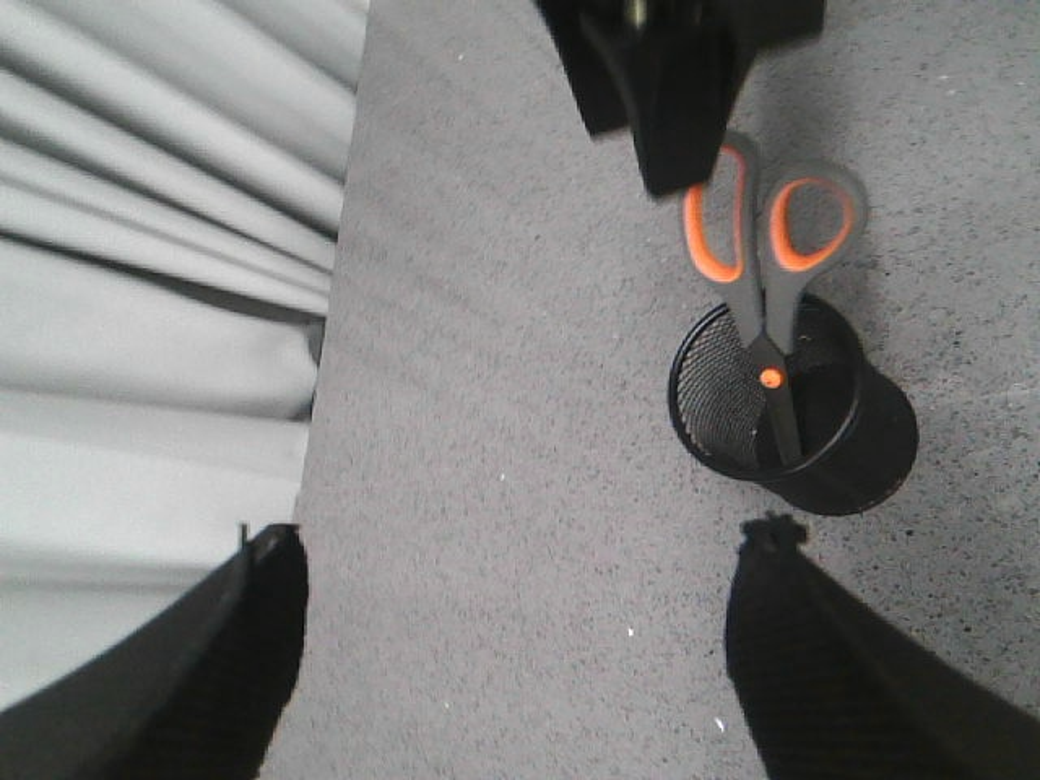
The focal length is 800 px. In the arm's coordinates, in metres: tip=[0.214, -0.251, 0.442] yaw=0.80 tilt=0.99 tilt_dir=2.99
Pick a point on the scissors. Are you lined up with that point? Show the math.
Scissors: at (759, 285)
Where the gripper would land if it went straight down: (1002, 667)
Gap right in the picture ≈ -0.044 m
Gap up in the picture ≈ 0.152 m
Picture right, in the arm's axes = (cos(yaw), sin(yaw)) = (cos(0.80), sin(0.80)) = (0.697, 0.717)
Picture up, in the arm's axes = (-sin(yaw), cos(yaw)) = (-0.717, 0.697)
Move = gap right · picture right + gap up · picture up = -0.044 · (0.697, 0.717) + 0.152 · (-0.717, 0.697) = (-0.140, 0.074) m
New position = tip + move = (0.214, -0.251) + (-0.140, 0.074) = (0.074, -0.177) m
Distance to move = √((-0.140)² + 0.074²) = 0.158 m
Lined up (within 0.02 m)? 0.158 ≥ 0.02, so no
